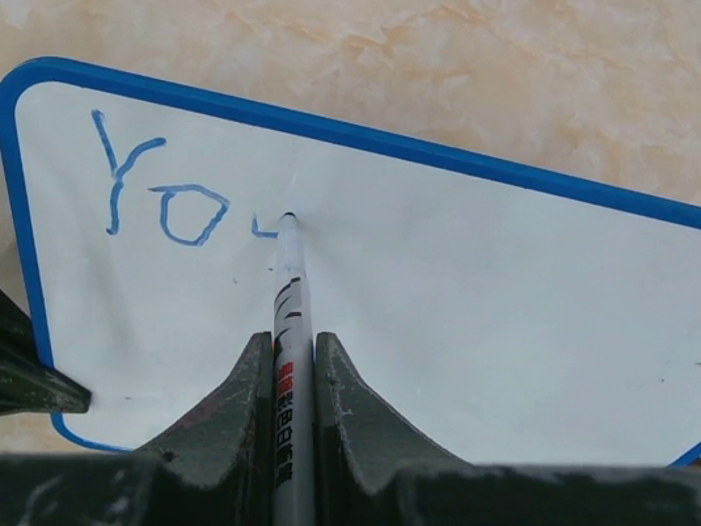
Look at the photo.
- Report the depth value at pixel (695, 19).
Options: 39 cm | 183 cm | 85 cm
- 39 cm
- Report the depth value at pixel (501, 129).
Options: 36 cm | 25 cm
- 36 cm
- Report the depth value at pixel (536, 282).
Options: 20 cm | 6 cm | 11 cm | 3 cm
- 20 cm
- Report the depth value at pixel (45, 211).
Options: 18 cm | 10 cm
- 18 cm
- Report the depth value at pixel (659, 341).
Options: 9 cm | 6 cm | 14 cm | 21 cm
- 21 cm
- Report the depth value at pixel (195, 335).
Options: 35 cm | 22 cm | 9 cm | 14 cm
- 22 cm
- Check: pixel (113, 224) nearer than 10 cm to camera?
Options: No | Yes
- No
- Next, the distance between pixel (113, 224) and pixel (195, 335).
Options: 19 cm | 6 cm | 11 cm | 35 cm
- 6 cm
